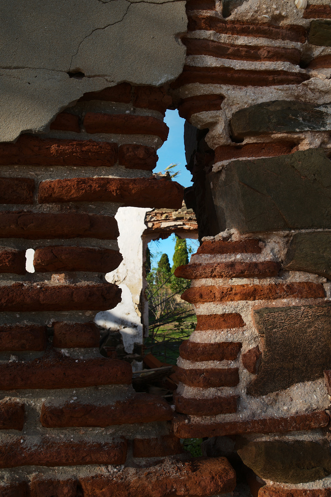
[request] The red brick at (114, 191), length end to end?
Options: 28.0 cm | 17.8 cm
[reply] 28.0 cm
